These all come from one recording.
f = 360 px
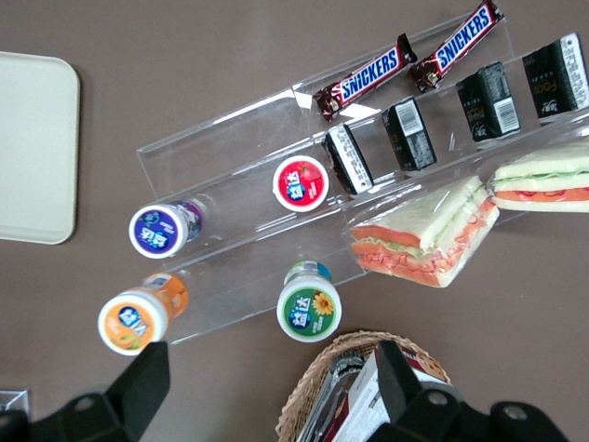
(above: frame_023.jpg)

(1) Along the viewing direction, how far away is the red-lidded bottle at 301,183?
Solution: Roughly 35.0 cm
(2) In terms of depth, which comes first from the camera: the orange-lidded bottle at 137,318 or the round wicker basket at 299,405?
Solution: The orange-lidded bottle
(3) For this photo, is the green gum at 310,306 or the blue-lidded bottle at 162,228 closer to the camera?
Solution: The green gum
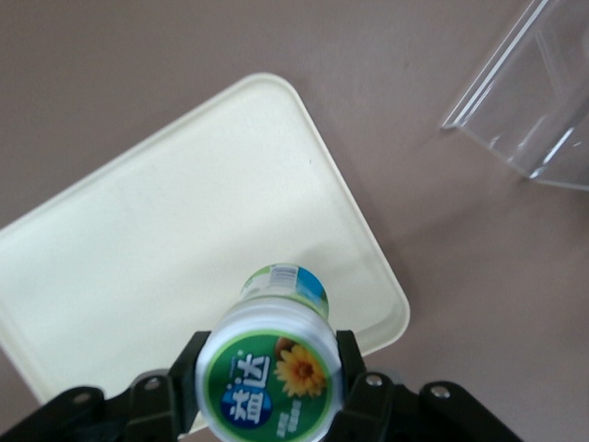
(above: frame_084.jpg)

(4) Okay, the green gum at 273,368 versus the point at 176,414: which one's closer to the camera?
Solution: The point at 176,414
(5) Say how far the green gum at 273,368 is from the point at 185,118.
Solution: Roughly 24.9 cm
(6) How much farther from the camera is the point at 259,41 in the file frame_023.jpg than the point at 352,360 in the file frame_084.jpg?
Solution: 37.4 cm
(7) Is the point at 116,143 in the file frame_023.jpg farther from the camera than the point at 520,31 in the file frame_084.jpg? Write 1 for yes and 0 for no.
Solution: 1
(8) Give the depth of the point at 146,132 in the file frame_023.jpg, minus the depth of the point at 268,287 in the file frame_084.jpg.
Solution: 35.0 cm
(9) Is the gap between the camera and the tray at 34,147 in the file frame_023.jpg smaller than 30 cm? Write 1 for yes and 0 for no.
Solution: 0
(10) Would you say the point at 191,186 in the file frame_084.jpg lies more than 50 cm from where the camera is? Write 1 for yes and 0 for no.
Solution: 0
